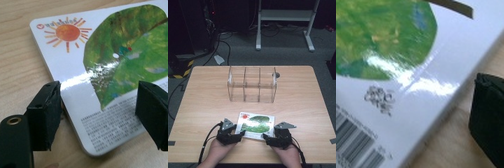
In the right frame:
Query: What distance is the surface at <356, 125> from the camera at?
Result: Approx. 8.9 cm.
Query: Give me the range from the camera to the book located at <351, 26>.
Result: Approx. 10.9 cm.
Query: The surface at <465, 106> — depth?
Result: Approx. 11.6 cm.
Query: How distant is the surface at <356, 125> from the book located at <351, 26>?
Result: Approx. 4.4 cm.
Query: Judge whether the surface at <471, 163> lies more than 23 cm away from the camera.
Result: Nope.
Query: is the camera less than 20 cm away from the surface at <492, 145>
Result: Yep.
